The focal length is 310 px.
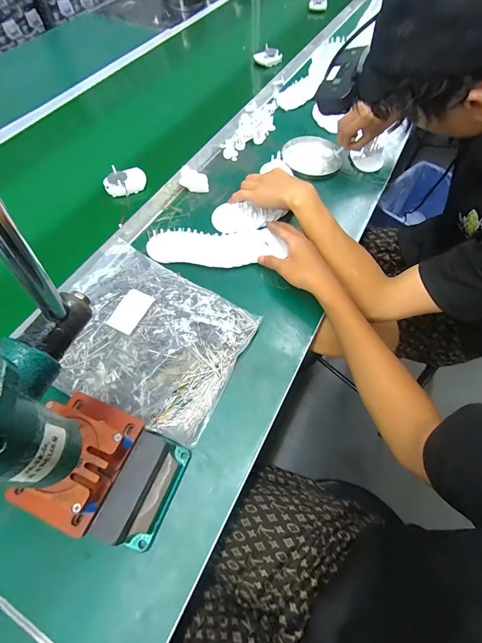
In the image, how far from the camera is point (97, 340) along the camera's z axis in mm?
415

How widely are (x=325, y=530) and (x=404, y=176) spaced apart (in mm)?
1483

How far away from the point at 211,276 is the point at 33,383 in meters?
0.34

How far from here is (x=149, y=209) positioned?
1.939ft

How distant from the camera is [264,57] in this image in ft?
2.92

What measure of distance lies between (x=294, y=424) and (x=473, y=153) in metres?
0.90

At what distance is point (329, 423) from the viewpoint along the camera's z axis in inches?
42.44

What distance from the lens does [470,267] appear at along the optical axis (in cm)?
40.6

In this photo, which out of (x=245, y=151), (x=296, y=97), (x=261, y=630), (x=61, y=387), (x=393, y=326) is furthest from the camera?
(x=296, y=97)

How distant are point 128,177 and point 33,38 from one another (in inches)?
80.43

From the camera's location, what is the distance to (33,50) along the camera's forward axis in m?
1.80

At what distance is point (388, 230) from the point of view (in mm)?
796

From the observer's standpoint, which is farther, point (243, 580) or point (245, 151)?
point (245, 151)

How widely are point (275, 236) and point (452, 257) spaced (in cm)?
25.7

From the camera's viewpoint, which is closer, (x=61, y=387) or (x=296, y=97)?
(x=61, y=387)

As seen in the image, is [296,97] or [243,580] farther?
[296,97]

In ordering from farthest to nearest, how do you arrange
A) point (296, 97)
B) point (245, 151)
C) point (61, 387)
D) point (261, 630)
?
point (296, 97) → point (245, 151) → point (261, 630) → point (61, 387)

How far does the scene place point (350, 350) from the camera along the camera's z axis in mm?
445

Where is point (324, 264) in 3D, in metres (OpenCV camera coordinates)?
(0.124, -0.085, 0.464)

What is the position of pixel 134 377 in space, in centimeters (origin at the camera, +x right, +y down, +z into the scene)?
(-13.7, 7.2, 40.5)

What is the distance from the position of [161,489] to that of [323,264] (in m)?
0.36

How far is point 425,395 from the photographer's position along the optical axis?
0.41 meters

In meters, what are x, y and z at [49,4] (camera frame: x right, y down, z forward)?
(-1.121, -1.854, 1.841)
